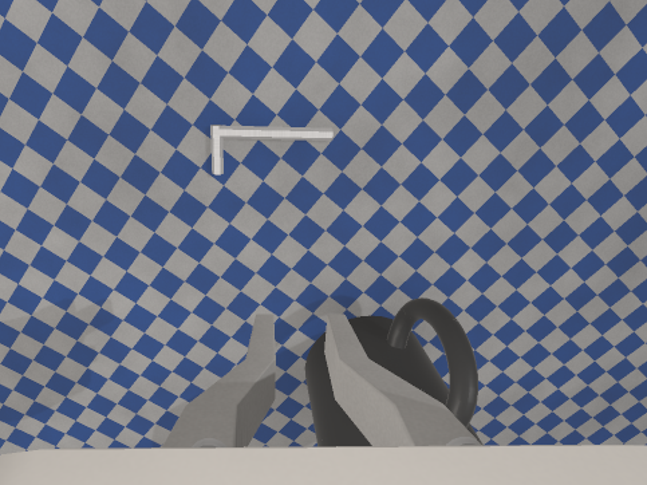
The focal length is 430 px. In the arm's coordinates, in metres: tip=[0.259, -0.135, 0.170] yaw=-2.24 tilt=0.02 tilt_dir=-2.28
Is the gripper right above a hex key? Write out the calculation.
Hex key: at (260, 134)
Spot straight below the gripper: (277, 212)
Offset right in the image: about -0.009 m
Offset up in the image: about 0.037 m
Image right, in the arm's axes = (cos(yaw), sin(yaw)) = (cos(-2.24), sin(-2.24)) = (-0.620, -0.784)
Image up, in the arm's axes = (-sin(yaw), cos(yaw)) = (0.784, -0.620)
Move = offset right * image right + offset up * image up = -0.009 * (-0.620, -0.784) + 0.037 * (0.784, -0.620) = (0.035, -0.016) m
Goal = tip + move = (0.259, -0.135) + (0.035, -0.016) = (0.294, -0.151) m
Distance to move = sqrt(0.035^2 + (-0.016)^2) = 0.038 m
Lined up (within 0.02 m)? 0.038 >= 0.02, so no
